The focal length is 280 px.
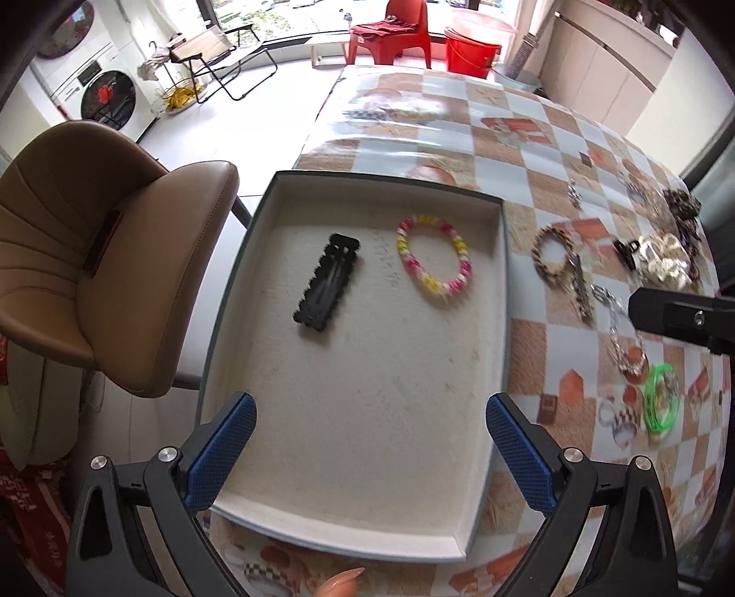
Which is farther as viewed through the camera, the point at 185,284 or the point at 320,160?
the point at 185,284

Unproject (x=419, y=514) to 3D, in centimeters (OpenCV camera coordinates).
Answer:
(3.8, 15.4, 17.6)

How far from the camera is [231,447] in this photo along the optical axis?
0.274 ft

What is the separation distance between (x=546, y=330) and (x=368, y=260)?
16.8 cm

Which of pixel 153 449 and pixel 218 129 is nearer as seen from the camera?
pixel 153 449

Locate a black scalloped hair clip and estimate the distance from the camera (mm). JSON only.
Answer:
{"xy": [329, 280], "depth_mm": 223}

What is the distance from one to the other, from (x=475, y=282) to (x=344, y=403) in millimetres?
144

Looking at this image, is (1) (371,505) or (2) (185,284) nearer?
(1) (371,505)

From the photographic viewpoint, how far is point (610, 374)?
198mm

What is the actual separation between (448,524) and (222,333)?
0.23 m

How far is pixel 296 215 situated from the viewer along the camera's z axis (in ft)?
0.82

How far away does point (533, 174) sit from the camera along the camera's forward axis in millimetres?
266

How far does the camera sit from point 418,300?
222 millimetres

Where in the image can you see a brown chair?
(115, 257)

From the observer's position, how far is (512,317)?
0.722ft

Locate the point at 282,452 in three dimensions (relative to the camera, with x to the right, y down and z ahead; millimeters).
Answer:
(-67, 106, 192)

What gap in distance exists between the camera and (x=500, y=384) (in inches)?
6.91

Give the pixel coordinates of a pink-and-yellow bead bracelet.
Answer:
(434, 260)

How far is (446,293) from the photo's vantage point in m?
0.22

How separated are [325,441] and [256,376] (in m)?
0.07

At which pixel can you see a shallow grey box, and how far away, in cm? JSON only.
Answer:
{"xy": [503, 299], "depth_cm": 19.5}
